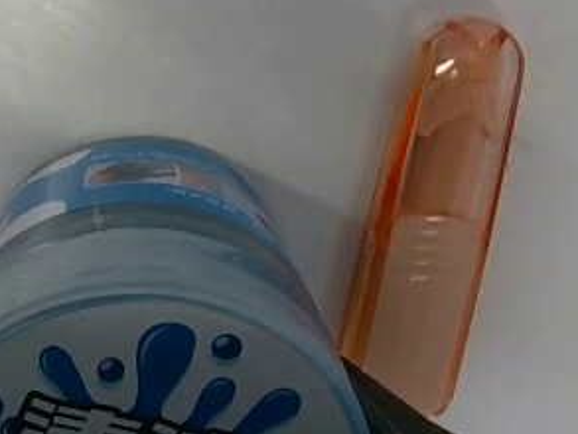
distance between the point at (332, 251) and the point at (148, 281) (centimetres): 8.4
range to the point at (433, 308) (centimetres): 16.8
the point at (350, 261) distance from viewpoint (centimetres): 17.3
the point at (148, 281) depth (centimetres): 9.2
